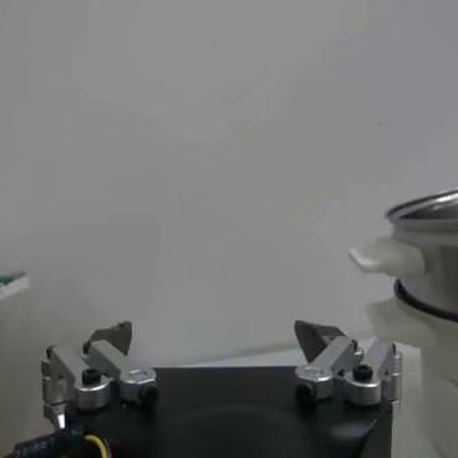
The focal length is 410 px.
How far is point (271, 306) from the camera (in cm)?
67.2
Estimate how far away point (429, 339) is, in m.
0.32
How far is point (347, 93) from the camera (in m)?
0.62
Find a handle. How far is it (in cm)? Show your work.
Location: (386, 257)
Edge pixels: (350, 249), (424, 262)
Size in pixels = sqrt((424 - 350)^2 + (262 - 249)^2) = 75 px
Actual size ≈ 6.5 cm
Distance from the camera = focal length * actual size / size in pixels = 410 * 6.5 / 75 = 35.5 cm
